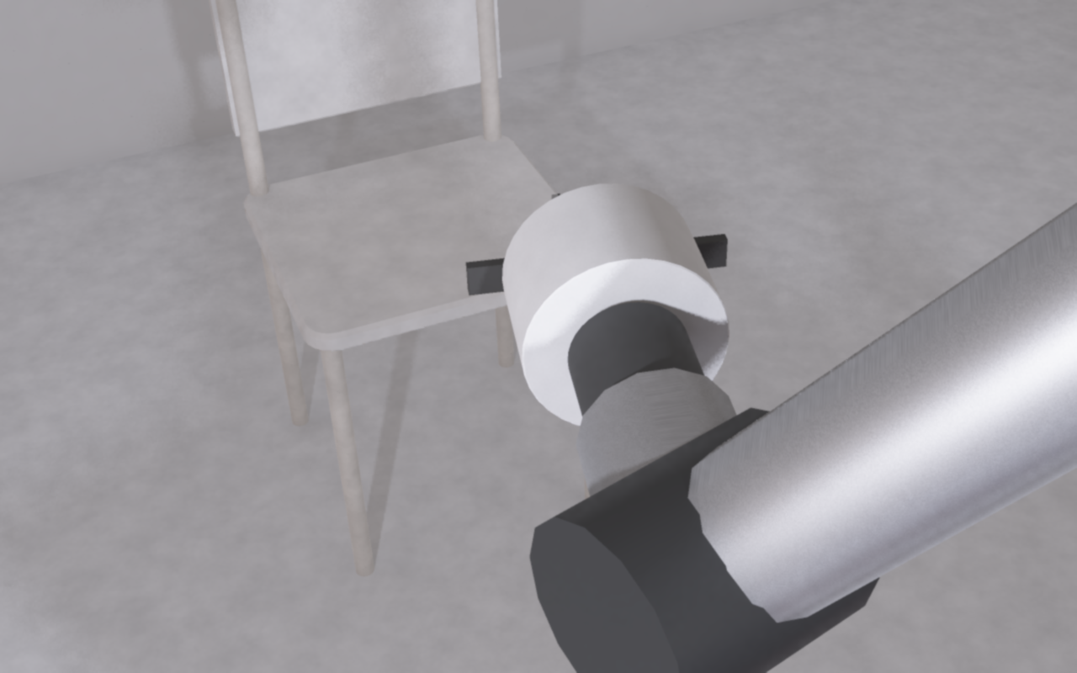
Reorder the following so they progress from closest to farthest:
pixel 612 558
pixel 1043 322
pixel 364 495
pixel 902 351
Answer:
pixel 1043 322 → pixel 902 351 → pixel 612 558 → pixel 364 495

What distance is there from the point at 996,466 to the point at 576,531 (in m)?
0.128

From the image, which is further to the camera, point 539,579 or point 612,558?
point 539,579

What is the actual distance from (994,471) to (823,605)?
0.271 ft

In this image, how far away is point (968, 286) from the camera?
1.288 ft

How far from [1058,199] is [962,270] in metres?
0.347

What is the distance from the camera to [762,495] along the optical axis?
42.4 cm

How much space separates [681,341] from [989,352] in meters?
0.181

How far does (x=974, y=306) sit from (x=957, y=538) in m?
1.906

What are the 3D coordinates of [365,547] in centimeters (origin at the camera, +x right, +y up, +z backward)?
(-25.7, -31.4, -213.4)

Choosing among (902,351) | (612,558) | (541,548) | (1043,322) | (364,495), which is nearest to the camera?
(1043,322)

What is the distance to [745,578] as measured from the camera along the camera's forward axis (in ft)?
1.423

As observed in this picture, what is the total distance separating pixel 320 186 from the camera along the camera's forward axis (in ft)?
7.180

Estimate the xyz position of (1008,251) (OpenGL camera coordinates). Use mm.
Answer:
(128, 23, -391)

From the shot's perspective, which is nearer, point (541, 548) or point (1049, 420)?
point (1049, 420)

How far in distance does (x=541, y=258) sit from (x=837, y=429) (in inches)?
7.66

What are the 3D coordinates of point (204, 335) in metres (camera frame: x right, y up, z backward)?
(-0.621, 0.002, -2.665)

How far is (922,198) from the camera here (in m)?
2.955

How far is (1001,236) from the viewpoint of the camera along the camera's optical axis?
2833mm

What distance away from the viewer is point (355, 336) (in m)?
1.900

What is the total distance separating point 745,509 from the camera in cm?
42.8

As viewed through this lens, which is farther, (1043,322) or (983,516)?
(983,516)

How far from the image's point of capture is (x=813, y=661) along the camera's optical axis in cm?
201.1
